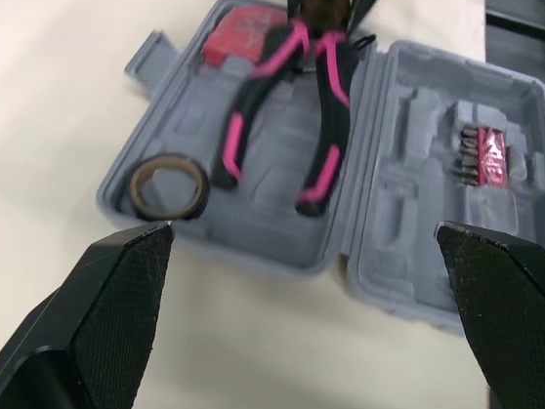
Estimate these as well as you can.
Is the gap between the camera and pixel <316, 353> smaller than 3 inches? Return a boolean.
false

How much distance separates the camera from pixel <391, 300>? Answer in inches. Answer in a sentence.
From the lens, pixel <391, 300> is about 6.8 inches away.

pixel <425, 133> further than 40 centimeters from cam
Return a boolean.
false

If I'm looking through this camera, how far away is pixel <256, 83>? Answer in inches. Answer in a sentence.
Pixel <256, 83> lies at roughly 7.1 inches from the camera.

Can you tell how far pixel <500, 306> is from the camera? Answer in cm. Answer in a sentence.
Pixel <500, 306> is at a depth of 7.5 centimeters.

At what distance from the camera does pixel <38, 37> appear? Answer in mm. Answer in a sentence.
Pixel <38, 37> appears at a camera distance of 261 millimeters.

